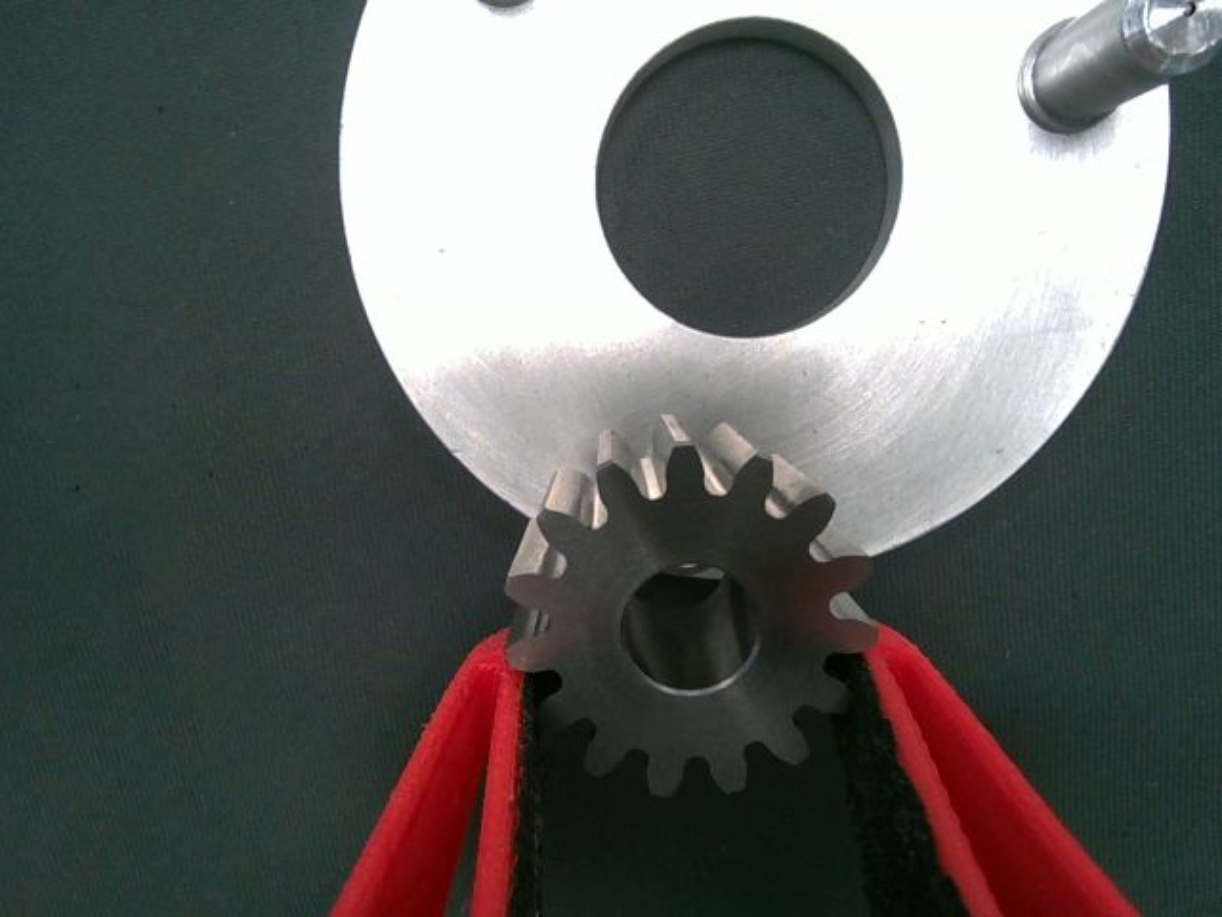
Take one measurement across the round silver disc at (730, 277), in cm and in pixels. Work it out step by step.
Actual size ≈ 13.1 cm
Edges: (356, 277), (1140, 277)
Apparent size = 1140 - 356 = 784 px
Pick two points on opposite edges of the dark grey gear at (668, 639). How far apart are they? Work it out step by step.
Actual size ≈ 4.2 cm
Edges: (589, 768), (782, 458)
Apparent size = sqrt((782 - 589)^2 + (768 - 458)^2) = 365 px
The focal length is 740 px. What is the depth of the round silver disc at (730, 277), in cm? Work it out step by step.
Depth = focal length * actual size / apparent size = 740 * 13.1 / 784 = 12.4 cm
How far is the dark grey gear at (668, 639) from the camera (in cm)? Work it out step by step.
Depth = focal length * actual size / apparent size = 740 * 4.2 / 365 = 8.5 cm
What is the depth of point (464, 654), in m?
0.144
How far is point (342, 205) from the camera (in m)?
0.128
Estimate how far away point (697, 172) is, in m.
0.126
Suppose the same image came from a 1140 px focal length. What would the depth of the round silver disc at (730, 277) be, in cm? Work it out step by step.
Depth = focal length * actual size / apparent size = 1140 * 13.1 / 784 = 19.0 cm
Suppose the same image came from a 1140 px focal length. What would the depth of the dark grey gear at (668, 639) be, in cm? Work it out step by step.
Depth = focal length * actual size / apparent size = 1140 * 4.2 / 365 = 13.1 cm
